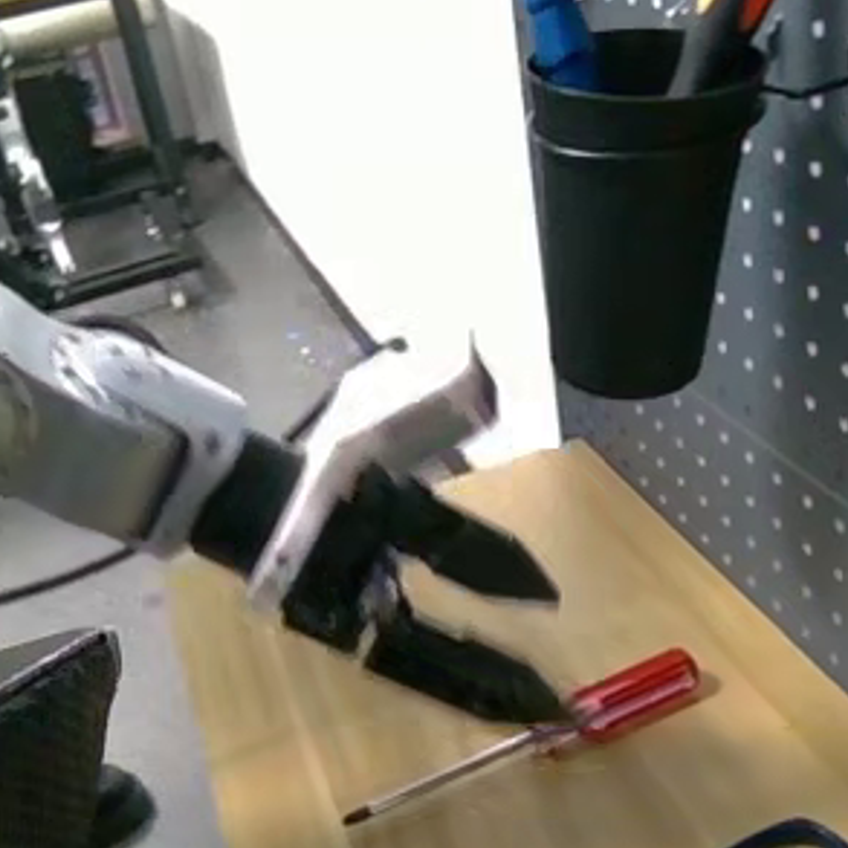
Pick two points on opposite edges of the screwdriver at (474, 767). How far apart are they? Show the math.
Actual size ~ 17.9 cm
Edges: (345, 825), (697, 669)
Size in pixels = sqrt((697 - 345)**2 + (825 - 669)**2) = 385 px
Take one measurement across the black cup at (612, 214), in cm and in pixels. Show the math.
Actual size ~ 6.7 cm
Edges: (539, 214), (727, 214)
Size in pixels = 727 - 539 = 188 px
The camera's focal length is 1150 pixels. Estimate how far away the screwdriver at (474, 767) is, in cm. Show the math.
Distance = focal length * actual size / size in pixels = 1150 * 17.9 / 385 = 53.5 cm
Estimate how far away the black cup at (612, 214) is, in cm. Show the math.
Distance = focal length * actual size / size in pixels = 1150 * 6.7 / 188 = 41.0 cm
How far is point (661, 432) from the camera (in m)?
0.630
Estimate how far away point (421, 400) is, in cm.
36.0
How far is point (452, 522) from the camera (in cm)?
40.5
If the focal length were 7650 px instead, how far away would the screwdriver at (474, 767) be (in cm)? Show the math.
Distance = focal length * actual size / size in pixels = 7650 * 17.9 / 385 = 355.7 cm
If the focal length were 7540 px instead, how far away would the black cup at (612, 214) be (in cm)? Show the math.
Distance = focal length * actual size / size in pixels = 7540 * 6.7 / 188 = 268.7 cm
